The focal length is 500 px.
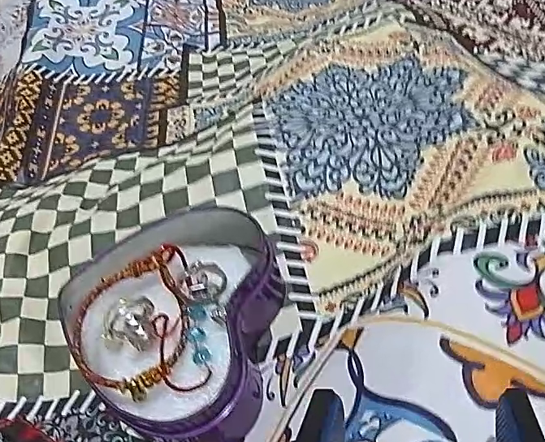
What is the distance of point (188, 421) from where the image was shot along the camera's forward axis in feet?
0.54

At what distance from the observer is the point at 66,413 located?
0.20 metres

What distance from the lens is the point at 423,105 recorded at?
0.28 metres

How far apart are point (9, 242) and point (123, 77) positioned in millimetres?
217

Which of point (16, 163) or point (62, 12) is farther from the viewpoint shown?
point (62, 12)

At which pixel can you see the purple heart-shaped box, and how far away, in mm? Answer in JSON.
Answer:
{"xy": [178, 316], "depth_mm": 200}

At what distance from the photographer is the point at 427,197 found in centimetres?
22.6

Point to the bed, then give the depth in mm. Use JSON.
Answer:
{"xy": [389, 138], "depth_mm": 270}

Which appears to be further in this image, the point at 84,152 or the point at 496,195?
the point at 84,152

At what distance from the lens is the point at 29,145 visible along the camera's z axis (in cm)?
36.6

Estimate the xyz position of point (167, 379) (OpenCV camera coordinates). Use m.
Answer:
(-0.042, 0.057, 0.180)

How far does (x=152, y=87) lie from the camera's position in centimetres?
42.7

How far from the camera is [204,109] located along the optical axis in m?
0.38

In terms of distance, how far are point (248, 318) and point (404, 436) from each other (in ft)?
0.27

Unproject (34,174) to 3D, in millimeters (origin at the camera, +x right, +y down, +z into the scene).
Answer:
(-189, -39, 358)

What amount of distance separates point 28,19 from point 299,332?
459 millimetres

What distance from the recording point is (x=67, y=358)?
22.8 cm

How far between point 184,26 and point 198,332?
391mm

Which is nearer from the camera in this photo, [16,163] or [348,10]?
[16,163]
